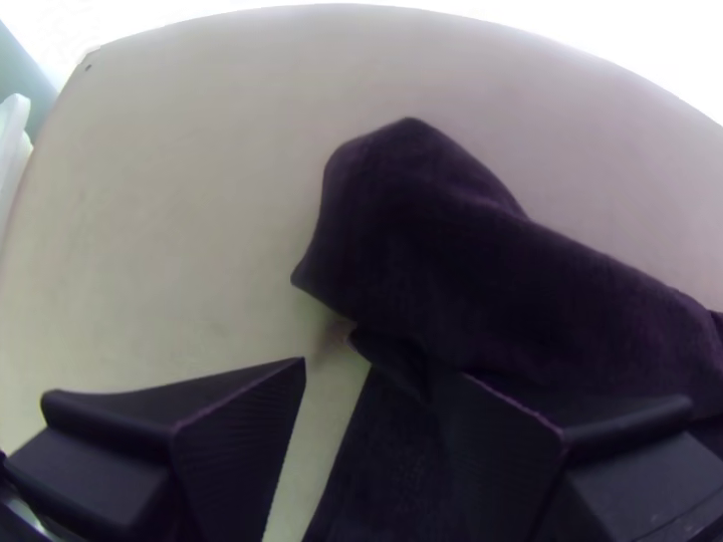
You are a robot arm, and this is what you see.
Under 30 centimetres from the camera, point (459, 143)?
yes
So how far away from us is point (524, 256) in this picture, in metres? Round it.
Close to 0.11 metres.
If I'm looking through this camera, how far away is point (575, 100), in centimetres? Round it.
15 centimetres from the camera.
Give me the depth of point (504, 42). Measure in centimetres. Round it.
Close to 16 centimetres.
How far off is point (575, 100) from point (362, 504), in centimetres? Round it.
Estimated: 22 centimetres.
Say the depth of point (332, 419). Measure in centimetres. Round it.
Somewhere near 11 centimetres.
